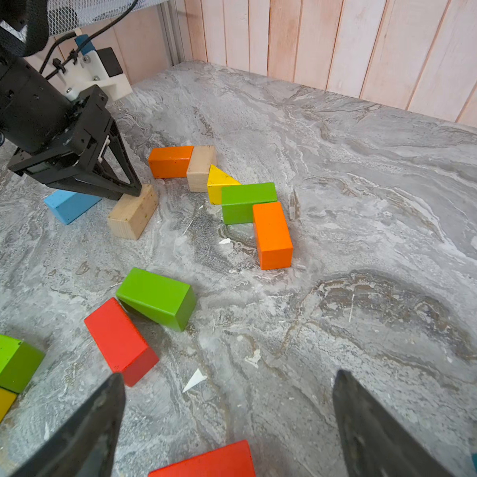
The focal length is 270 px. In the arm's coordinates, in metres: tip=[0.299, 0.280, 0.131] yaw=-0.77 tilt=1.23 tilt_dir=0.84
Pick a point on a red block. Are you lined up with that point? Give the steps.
Red block: pixel (120, 341)
Going straight down, the gripper lands at: (249, 445)
Offset right in the image: about -0.095 m
Offset up in the image: about 0.056 m
Image right, in the arm's axes = (cos(yaw), sin(yaw)) = (cos(-0.77), sin(-0.77)) = (0.718, -0.696)
Image up, in the arm's axes = (-sin(yaw), cos(yaw)) = (0.696, 0.718)
Move = offset right * image right + offset up * image up = -0.095 * (0.718, -0.696) + 0.056 * (0.696, 0.718) = (-0.029, 0.106) m
Target = tip + move = (0.299, 0.280) + (-0.029, 0.106) = (0.270, 0.386) m
Distance to move = sqrt((-0.029)^2 + 0.106^2) = 0.110 m
Lined up (within 0.02 m)? 0.110 >= 0.02, so no
